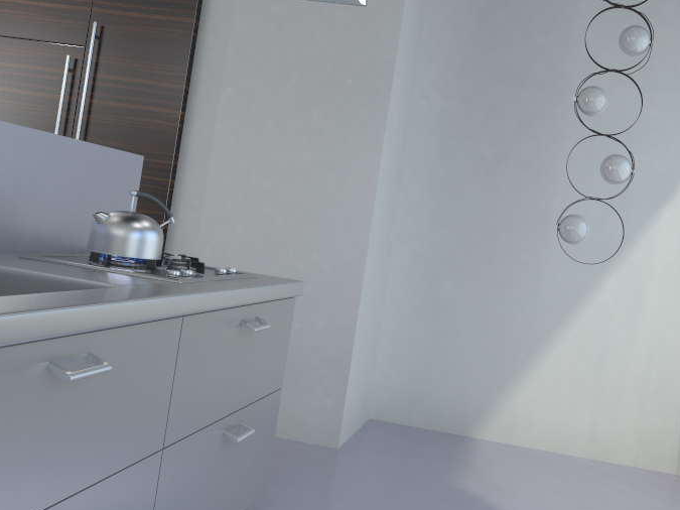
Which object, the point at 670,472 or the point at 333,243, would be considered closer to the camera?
the point at 333,243

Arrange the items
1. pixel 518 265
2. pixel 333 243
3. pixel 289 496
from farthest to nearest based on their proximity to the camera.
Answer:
pixel 518 265
pixel 333 243
pixel 289 496

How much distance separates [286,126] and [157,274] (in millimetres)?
2147

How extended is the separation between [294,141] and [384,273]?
1.01 metres

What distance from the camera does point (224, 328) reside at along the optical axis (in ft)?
8.94

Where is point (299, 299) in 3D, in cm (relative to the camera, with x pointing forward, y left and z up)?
(471, 21, -23)

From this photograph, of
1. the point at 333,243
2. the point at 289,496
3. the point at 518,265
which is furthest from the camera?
the point at 518,265

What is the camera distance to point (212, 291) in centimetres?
251

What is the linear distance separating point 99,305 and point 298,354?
2.87 meters

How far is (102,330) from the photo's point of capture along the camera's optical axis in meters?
1.98

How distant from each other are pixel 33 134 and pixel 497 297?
3.19 m

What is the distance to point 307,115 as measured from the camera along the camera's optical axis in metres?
4.70

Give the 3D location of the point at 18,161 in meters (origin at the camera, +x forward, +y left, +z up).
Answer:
(2.80, 0.98, 0.29)

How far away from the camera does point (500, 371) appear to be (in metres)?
5.33

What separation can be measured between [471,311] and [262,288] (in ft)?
8.68

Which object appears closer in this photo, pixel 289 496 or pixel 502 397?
pixel 289 496

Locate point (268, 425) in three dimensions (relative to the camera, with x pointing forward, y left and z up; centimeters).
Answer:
(337, 26, -63)

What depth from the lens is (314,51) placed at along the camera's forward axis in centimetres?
469

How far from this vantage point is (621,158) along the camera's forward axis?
4.49 m

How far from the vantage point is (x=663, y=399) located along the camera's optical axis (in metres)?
5.12

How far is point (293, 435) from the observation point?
472 cm

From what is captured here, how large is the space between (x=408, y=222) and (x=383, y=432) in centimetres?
126

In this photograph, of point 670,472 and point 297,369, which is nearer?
point 297,369
